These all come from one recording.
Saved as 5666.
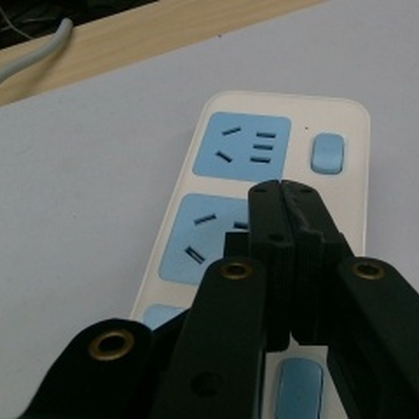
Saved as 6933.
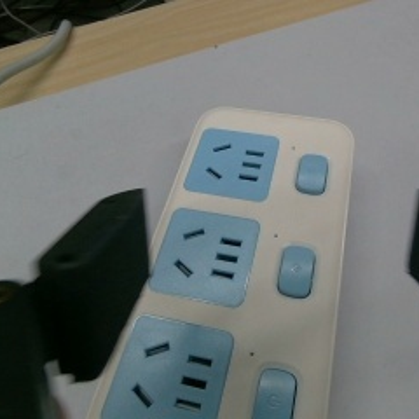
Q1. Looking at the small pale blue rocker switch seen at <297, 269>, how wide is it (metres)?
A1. I'd estimate 0.012 metres.

